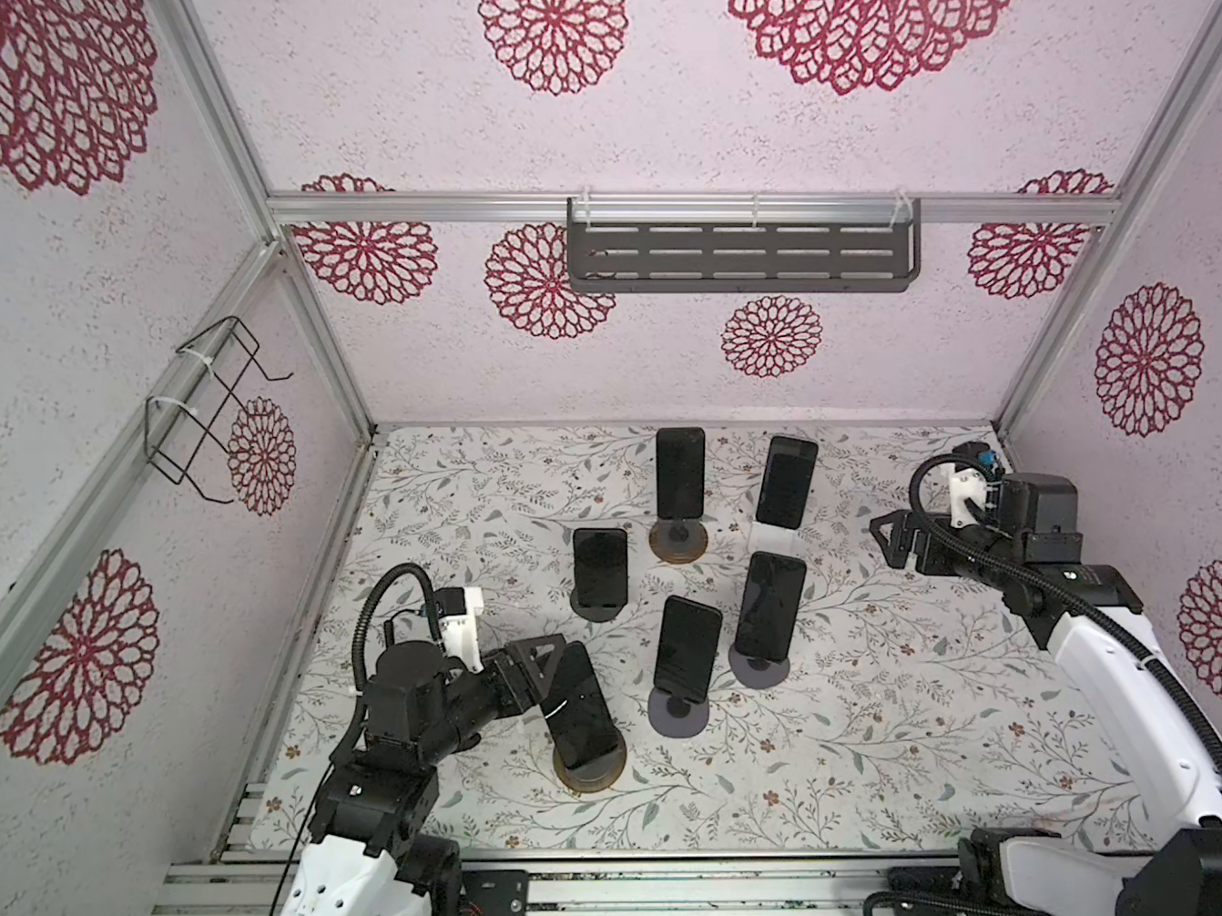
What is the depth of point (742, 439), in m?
1.231
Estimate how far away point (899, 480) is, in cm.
116.5
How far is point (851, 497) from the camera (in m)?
1.139
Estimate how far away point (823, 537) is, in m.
1.090
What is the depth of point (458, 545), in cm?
107.5
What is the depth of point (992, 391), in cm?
124.9
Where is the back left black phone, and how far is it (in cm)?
(679, 450), 96.4 cm
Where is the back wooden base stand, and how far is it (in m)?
(675, 541), 1.074 m
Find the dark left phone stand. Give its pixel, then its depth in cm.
(590, 604), 96.1 cm
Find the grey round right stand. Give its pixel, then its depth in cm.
(754, 671), 93.7 cm
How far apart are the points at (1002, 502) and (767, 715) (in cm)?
42.4
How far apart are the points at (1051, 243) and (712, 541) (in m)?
0.679
